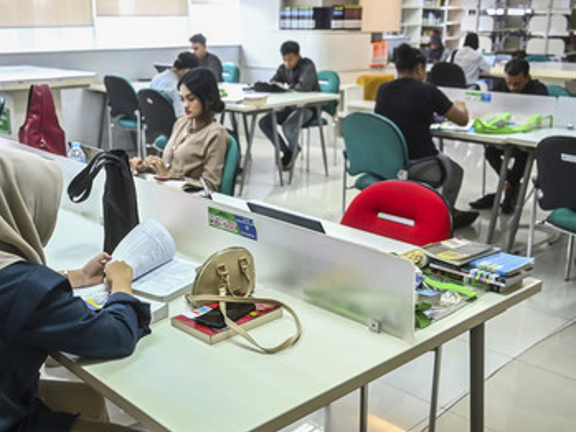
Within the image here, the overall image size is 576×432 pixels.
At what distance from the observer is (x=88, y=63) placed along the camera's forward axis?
24.2 feet

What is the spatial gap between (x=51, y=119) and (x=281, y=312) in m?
2.78

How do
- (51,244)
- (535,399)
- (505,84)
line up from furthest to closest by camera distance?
(505,84)
(535,399)
(51,244)

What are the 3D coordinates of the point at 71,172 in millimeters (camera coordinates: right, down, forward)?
(-863, -175, 2670)

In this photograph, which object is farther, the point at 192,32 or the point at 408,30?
the point at 408,30

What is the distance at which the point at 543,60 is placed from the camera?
9.59 m

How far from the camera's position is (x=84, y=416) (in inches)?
71.9

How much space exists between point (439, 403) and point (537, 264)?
5.94ft

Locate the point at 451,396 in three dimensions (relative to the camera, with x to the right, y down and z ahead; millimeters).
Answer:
(655, 727, 2782)

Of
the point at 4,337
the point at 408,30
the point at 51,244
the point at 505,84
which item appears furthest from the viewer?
the point at 408,30

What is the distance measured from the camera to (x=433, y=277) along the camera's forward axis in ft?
6.50

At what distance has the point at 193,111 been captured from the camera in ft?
11.2

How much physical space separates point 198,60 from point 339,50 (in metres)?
2.10

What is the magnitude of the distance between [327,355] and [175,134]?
224 centimetres

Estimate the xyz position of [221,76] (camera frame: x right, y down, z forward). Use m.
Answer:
(-0.71, -1.49, 7.22)

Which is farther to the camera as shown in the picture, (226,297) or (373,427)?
(373,427)

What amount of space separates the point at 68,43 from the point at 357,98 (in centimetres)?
330

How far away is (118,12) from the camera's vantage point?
7731 mm

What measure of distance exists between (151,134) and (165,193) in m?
3.34

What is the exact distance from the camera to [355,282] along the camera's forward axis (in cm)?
174

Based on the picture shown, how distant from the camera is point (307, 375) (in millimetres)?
1500

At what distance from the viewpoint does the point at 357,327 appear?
1735 millimetres

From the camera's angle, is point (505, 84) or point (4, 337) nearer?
point (4, 337)
